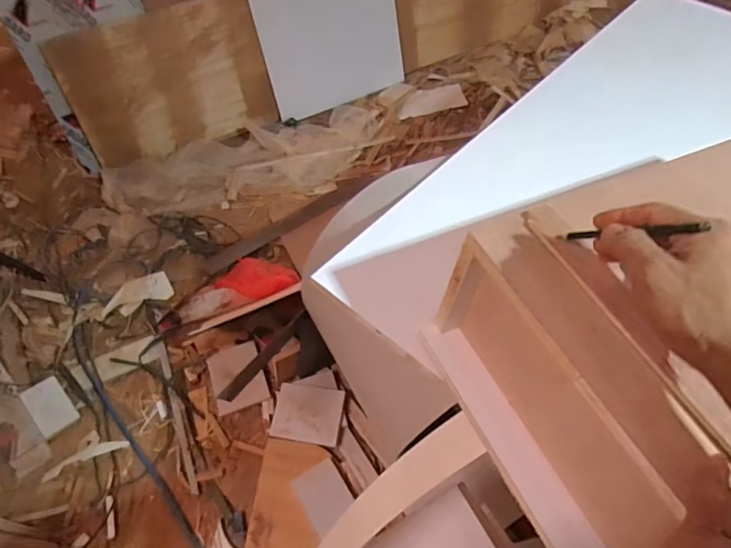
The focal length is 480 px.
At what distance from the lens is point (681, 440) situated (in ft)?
1.239

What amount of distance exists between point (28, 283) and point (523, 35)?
2.378 metres

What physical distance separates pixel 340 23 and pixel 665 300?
80.99 inches

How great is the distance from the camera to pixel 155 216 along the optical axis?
1.723 m

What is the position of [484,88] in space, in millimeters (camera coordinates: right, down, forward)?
(536, -847, 2248)

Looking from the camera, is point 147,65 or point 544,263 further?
point 147,65

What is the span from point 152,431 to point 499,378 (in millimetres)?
1076

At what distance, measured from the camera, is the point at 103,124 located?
1.781 m

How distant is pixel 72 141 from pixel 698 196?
199.5 centimetres

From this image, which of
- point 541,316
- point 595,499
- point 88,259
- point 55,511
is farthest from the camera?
point 88,259

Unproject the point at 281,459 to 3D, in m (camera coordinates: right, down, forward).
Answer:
(-0.227, 0.497, 1.278)

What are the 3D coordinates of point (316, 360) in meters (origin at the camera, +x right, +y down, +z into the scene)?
(-0.147, 0.256, 1.424)

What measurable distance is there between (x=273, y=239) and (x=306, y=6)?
0.993 meters

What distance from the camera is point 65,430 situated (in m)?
1.266

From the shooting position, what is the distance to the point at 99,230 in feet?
5.578

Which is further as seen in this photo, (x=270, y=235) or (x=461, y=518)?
(x=270, y=235)

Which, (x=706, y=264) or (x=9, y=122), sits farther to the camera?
(x=9, y=122)

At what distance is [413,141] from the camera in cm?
208.3

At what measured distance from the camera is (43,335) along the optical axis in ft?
4.645

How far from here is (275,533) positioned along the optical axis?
1175 mm

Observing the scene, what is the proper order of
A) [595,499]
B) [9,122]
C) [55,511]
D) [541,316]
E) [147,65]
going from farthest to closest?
[9,122] > [147,65] > [55,511] > [595,499] > [541,316]

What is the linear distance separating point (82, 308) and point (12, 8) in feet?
3.283

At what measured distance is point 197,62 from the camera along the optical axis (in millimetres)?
1875
